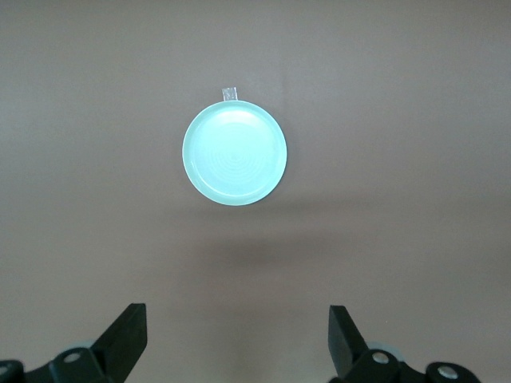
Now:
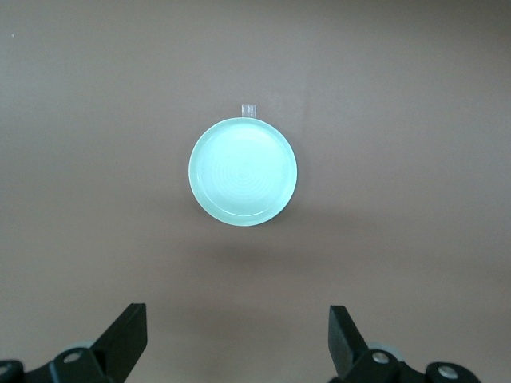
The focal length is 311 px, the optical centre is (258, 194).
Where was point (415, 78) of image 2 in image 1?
[384, 34]
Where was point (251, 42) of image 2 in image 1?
[220, 27]
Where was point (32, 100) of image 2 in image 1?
[23, 120]
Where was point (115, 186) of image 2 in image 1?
[116, 188]
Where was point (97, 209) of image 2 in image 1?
[102, 213]
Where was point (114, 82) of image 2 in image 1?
[97, 89]
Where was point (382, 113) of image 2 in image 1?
[358, 74]
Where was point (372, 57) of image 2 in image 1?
[339, 21]
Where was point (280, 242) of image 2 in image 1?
[281, 214]
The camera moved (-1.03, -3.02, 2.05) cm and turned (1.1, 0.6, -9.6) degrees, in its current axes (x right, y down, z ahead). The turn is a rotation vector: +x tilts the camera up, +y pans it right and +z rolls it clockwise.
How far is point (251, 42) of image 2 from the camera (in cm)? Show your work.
Match in image 1: (220, 27)
Lens distortion: small
Corrected for the turn = (220, 27) rotated by (-1.1, -0.6, 9.6) degrees = (245, 30)
Disparity in y = 30 - 42 = -12 px
Pixels from centre = 30 - 194 = -164 px
Depth = (focal length * move down - pixels from centre * move ahead) / disparity = (311 * (-3.02) - (-164) * 2.05) / (-12) = (-939.22 - (-336.2)) / (-12) = -603.02 / (-12) = 50.3 cm
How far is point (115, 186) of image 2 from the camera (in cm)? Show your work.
Match in image 1: (116, 188)
Lens distortion: small
Corrected for the turn = (116, 188) rotated by (-1.1, -0.6, 9.6) degrees = (115, 170)
Disparity in y = 170 - 186 = -16 px
Pixels from centre = 170 - 194 = -24 px
Depth = (focal length * move down - pixels from centre * move ahead) / disparity = (311 * (-3.02) - (-24) * 2.05) / (-16) = (-939.22 - (-49.2)) / (-16) = -890.02 / (-16) = 55.6 cm
